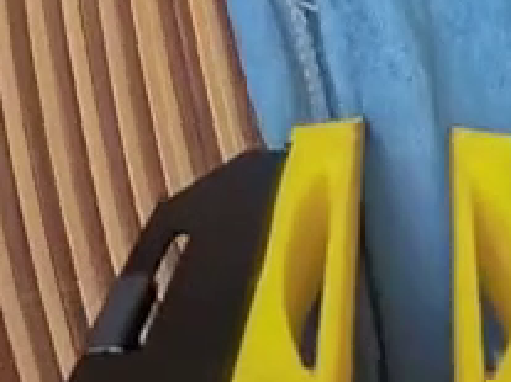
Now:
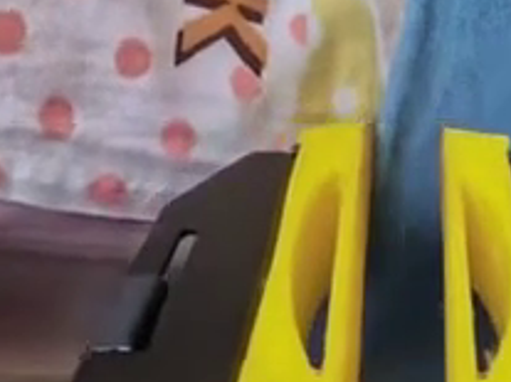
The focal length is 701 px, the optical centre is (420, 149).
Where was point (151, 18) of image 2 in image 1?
out of view
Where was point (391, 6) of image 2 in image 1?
out of view
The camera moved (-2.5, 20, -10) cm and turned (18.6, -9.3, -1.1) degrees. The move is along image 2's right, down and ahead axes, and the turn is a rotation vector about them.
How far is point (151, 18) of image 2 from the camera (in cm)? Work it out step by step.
Same point in image 1: out of view, so can't triangulate
Depth by eye ≈ 18.5 cm
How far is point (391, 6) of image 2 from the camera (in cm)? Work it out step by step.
Same point in image 1: out of view, so can't triangulate
Depth by eye ≈ 23.5 cm
